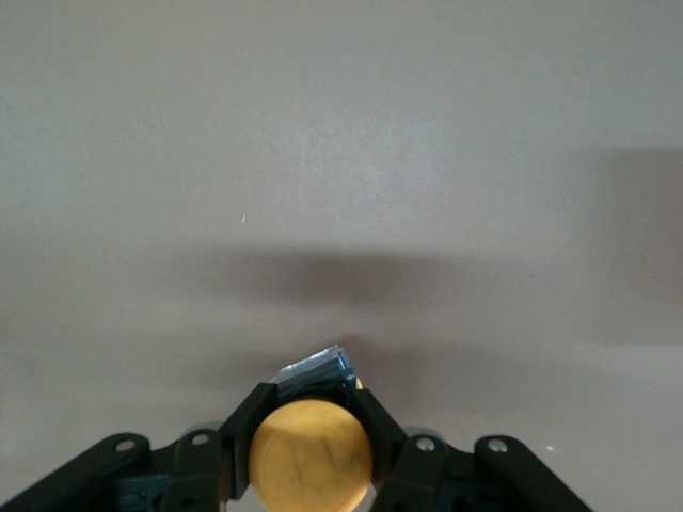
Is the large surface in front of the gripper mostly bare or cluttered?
Mostly bare
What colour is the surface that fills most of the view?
Greyish beige
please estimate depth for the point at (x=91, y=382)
254 mm
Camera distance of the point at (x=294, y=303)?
244 mm
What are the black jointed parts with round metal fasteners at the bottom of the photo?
Gripper fingers
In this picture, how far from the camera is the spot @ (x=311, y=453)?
126 mm
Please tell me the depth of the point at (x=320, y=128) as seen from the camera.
234 mm
